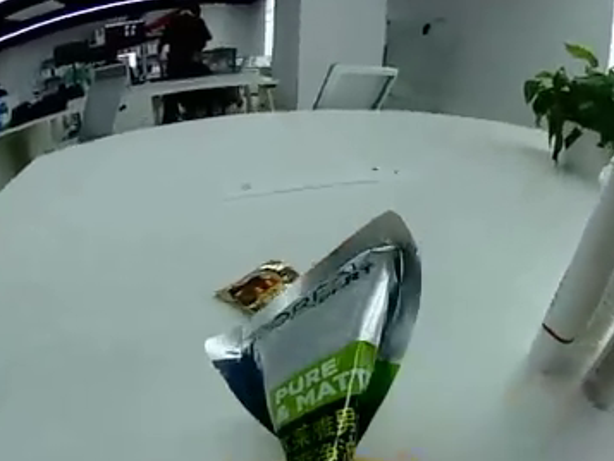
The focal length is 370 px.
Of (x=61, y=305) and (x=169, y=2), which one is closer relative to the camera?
(x=61, y=305)

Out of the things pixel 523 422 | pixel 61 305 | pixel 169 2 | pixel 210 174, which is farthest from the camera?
pixel 169 2

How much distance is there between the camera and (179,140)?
75.2cm

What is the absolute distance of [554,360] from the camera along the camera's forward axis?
192mm

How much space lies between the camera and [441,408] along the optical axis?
0.601ft

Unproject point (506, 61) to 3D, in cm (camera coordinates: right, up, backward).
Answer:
(149.3, 139.0, -229.6)

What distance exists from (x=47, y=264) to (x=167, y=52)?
155.73 inches

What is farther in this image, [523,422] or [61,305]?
[61,305]

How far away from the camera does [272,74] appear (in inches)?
119.01

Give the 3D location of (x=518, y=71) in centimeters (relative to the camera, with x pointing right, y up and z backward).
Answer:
(154.7, 128.3, -222.7)

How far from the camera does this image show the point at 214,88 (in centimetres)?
224.9

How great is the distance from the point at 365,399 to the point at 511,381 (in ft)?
0.533

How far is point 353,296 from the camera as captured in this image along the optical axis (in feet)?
0.424

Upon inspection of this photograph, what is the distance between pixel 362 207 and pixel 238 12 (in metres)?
6.448

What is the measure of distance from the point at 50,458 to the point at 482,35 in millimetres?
3296

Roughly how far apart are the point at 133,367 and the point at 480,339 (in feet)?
0.803

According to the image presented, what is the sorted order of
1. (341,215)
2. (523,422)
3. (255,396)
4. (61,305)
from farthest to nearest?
1. (341,215)
2. (61,305)
3. (523,422)
4. (255,396)

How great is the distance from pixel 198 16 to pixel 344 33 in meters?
2.101

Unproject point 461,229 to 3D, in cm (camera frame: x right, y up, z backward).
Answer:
(17.6, 0.6, -39.0)

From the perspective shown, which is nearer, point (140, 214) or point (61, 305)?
point (61, 305)

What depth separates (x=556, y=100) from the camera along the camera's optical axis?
28.34 inches

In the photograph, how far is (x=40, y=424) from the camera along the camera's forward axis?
0.158 meters

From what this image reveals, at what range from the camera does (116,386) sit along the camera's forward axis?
0.193 m
